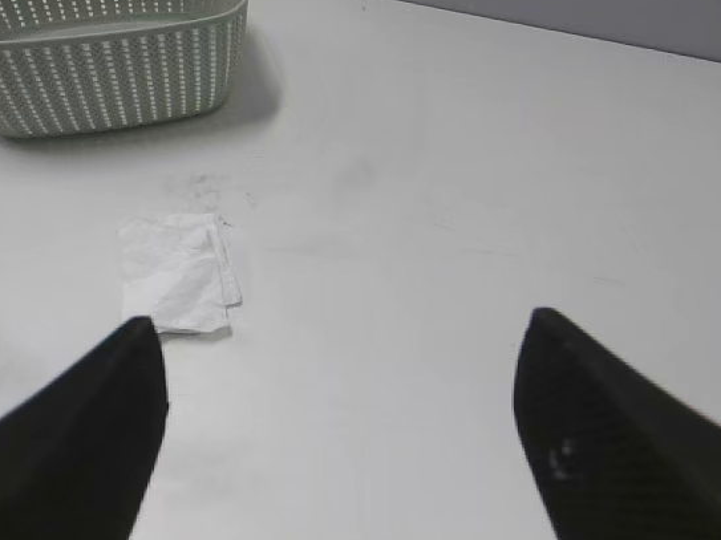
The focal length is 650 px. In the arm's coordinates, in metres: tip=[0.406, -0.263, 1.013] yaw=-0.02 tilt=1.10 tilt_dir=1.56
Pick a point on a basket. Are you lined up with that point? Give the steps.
Basket: pixel (64, 57)
Spot straight below the gripper: below the picture
Gap right in the picture ≈ -0.166 m
Gap up in the picture ≈ 0.279 m
Picture right, in the arm's axes = (cos(yaw), sin(yaw)) = (cos(-0.02), sin(-0.02)) = (1.000, -0.020)
Picture up, in the arm's axes = (-sin(yaw), cos(yaw)) = (0.020, 1.000)
Move = gap right * picture right + gap up * picture up = -0.166 * (1.000, -0.020) + 0.279 * (0.020, 1.000) = (-0.160, 0.282) m
Target = tip + move = (0.406, -0.263) + (-0.160, 0.282) = (0.246, 0.019) m
Length of the move = sqrt((-0.160)^2 + 0.282^2) = 0.324 m
Lined up (within 0.02 m)? 0.324 >= 0.02, so no
